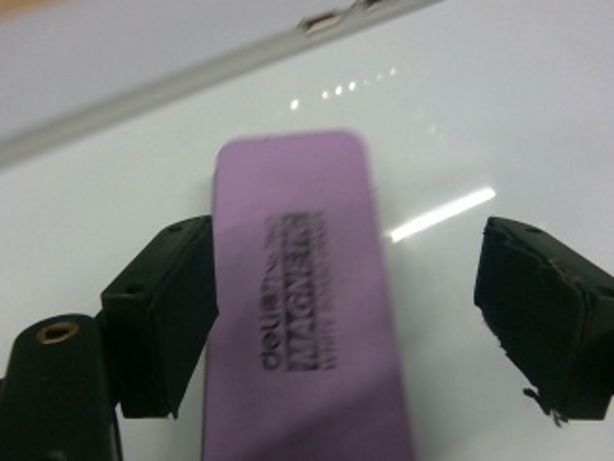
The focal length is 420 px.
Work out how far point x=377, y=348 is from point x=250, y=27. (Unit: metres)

Roughly 0.190 metres in a straight line.

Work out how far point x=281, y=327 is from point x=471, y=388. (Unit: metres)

Roughly 0.065 metres in a straight line.

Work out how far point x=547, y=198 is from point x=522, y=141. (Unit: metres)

Roughly 0.028 metres in a straight line.

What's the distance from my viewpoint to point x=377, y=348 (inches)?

4.2 inches or so.

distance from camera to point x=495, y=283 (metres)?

It's 0.088 metres away.

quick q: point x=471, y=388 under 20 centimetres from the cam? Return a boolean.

true

